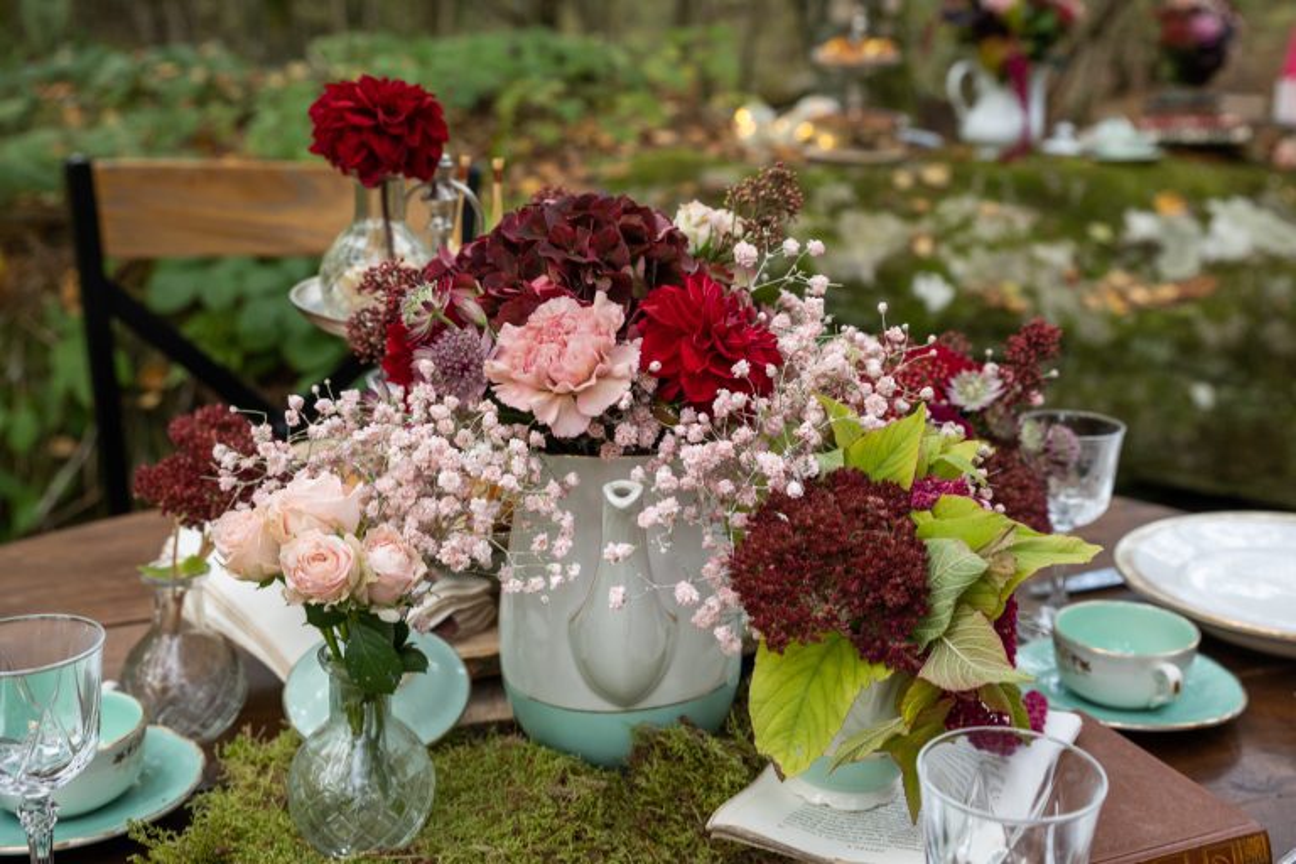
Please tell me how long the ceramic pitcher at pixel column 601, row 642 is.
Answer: 0.2 meters
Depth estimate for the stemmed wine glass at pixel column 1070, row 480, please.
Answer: 1.5 meters
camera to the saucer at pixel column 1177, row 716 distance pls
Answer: 1.3 meters
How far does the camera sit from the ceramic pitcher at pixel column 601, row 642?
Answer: 1.2 meters
